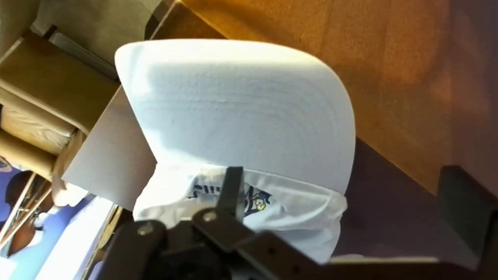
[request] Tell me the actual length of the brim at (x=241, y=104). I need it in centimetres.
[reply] Approx. 14 cm.
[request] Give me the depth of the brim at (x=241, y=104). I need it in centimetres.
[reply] Approx. 19 cm.
